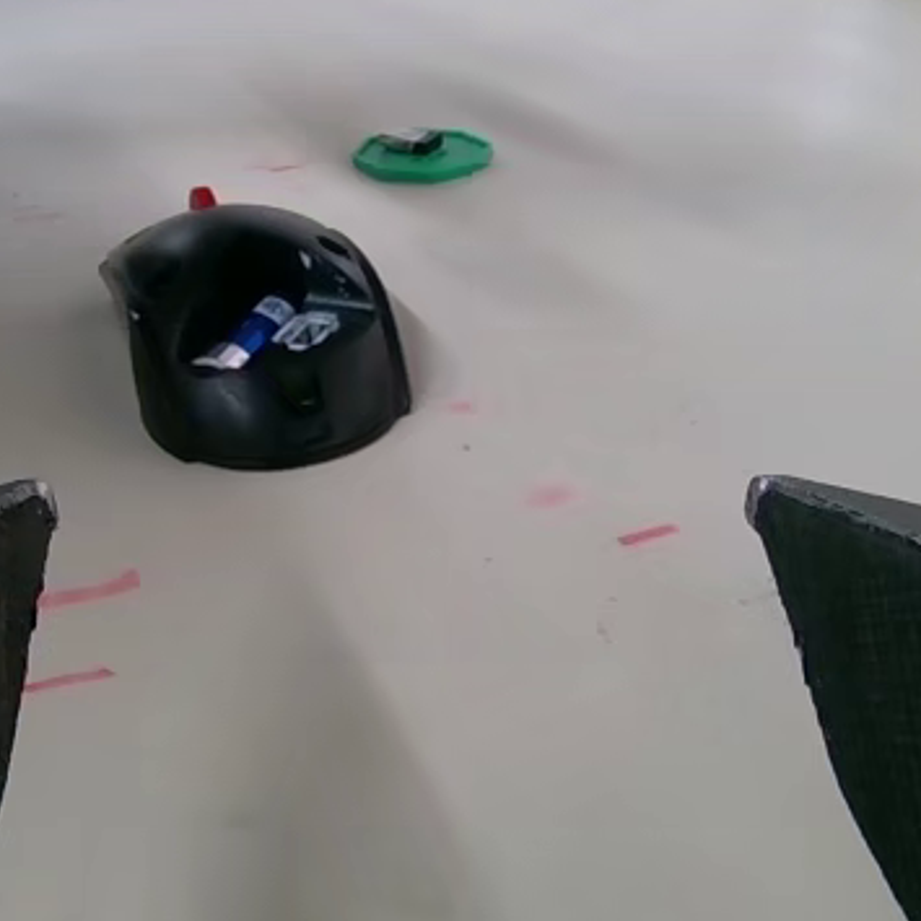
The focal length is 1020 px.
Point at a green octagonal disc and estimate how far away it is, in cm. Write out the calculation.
Pixel: (465, 154)
Endpoints: (356, 163), (491, 153)
Span in pixels = √((491 − 356)² + (163 − 153)²) = 135 px
Actual span ≈ 4.6 cm
Distance from the camera = focal length × actual span ÷ span in pixels = 1020 × 4.6 ÷ 135 = 34.8 cm
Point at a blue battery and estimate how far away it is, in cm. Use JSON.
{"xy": [273, 312], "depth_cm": 21.8}
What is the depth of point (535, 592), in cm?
16.2
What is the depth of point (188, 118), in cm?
41.8
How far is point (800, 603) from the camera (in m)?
0.095
